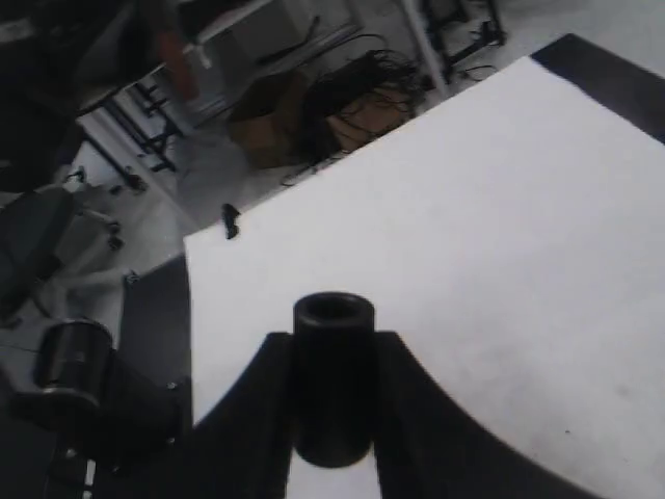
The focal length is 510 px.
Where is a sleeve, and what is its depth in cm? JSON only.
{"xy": [333, 387], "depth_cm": 10.5}
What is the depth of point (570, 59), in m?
0.706
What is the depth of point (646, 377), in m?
0.400
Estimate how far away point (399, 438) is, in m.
0.083
